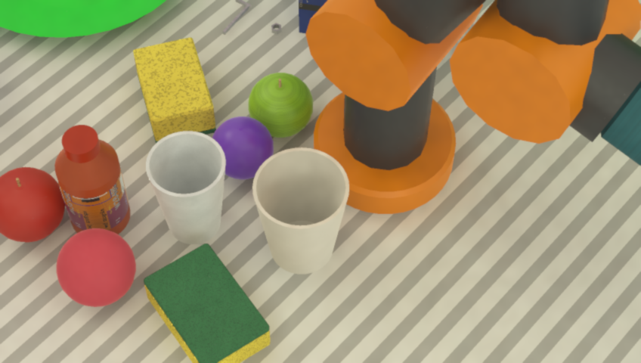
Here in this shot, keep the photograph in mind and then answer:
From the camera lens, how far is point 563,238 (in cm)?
109.3

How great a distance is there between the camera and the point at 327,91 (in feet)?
3.879

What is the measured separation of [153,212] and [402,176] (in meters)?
0.229

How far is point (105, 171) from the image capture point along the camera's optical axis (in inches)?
40.20

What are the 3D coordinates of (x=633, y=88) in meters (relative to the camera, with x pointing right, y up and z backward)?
(0.218, 0.065, -0.848)

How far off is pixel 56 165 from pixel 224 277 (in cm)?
17.1

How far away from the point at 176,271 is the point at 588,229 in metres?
0.371

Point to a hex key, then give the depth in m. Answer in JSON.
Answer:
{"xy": [238, 16], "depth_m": 1.230}

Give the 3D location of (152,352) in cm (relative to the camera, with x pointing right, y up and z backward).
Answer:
(-14.2, -14.5, -102.8)

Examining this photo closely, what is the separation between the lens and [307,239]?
3.291 ft

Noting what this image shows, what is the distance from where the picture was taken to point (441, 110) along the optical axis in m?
1.127

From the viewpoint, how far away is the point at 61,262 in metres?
1.014

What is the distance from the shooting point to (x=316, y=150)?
1.026 meters

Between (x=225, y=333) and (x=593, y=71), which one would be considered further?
(x=225, y=333)

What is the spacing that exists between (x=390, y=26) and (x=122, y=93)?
1.184 feet

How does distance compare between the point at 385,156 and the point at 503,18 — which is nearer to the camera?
the point at 503,18

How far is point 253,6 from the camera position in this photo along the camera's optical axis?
4.076 ft

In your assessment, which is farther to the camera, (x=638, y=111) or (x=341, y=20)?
(x=341, y=20)
